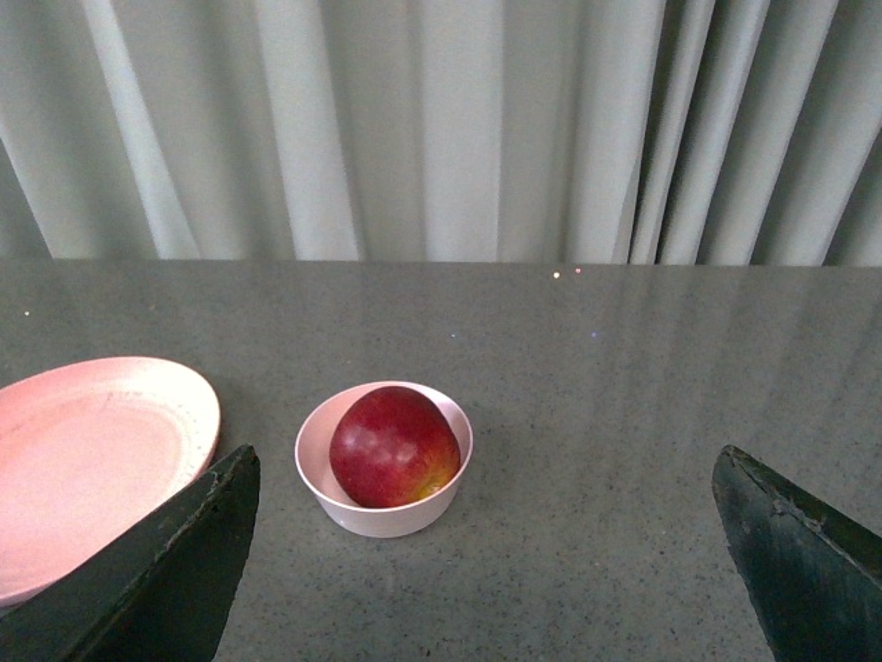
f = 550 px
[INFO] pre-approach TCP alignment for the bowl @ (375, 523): 5 cm left / 21 cm down
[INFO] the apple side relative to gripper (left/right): Left
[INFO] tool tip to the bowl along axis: 17 cm
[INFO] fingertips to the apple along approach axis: 19 cm
